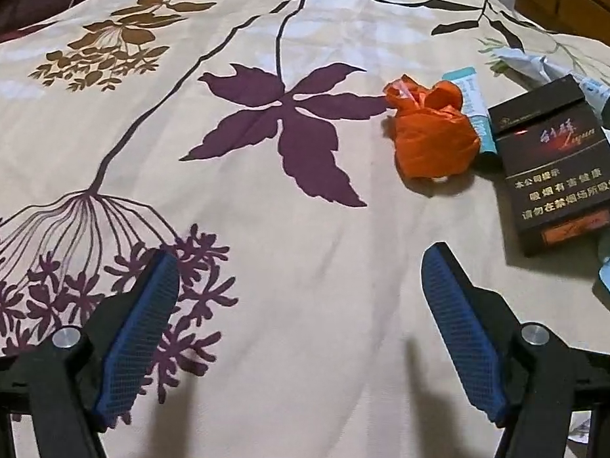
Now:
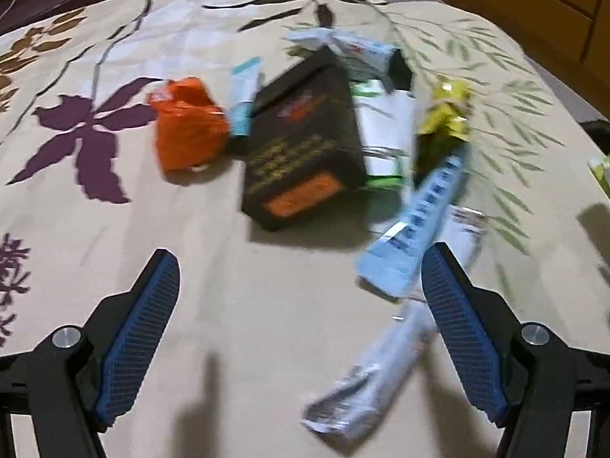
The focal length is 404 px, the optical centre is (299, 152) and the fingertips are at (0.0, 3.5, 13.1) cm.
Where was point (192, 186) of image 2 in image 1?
[435, 198]
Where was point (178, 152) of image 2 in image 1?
[437, 159]
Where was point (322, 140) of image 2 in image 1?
[605, 177]
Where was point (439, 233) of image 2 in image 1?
out of view
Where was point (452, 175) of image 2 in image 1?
out of view
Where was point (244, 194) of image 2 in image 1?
[511, 216]
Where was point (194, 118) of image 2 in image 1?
[463, 127]
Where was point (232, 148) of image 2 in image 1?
[476, 163]
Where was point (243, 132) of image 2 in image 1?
[491, 148]
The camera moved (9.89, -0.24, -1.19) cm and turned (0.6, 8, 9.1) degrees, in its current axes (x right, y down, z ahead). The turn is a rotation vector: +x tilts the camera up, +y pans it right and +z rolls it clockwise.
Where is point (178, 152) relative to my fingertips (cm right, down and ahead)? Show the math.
Same point in image 1: (437, 159)
Lens distortion: small
With the camera's turn undone = (437, 159) rotated by (-0.6, -8, -9.1) degrees = (376, 146)
Parallax in x = 376 - 178 = 198 px
Pixels from centre = 376 - 299 = 77 px
Depth = (focal length * move right - pixels from centre * move ahead) / parallax = (404 * 9.89 - 77 * (-1.19)) / 198 = (3995.56 - (-91.63)) / 198 = 4087.19 / 198 = 20.6 cm
Right of the camera: about -6.4 cm
Down from the camera: about 0.0 cm
From the fingertips = (right, down, depth) - fingertips = (-6.4, 0.0, 20.6) - (0.0, 3.5, 13.1) = (-6.4, -3.5, 7.5) cm
Between the fingers? no
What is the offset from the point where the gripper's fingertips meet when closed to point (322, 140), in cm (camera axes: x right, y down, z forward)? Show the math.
Same point in image 1: (605, 177)
Lens distortion: too large to triangulate
Depth by eye: about 16.0 cm
Right of the camera = (x - centre x) * depth / focal length = (322 - 299) * 16.0 / 404 = 0.9 cm
Down from the camera = (y - centre y) * depth / focal length = (140 - 152) * 16.0 / 404 = -0.5 cm
From the fingertips = (right, down, depth) - fingertips = (0.9, -0.5, 16.0) - (0.0, 3.5, 13.1) = (0.9, -4.0, 2.9) cm
Between the fingers? no
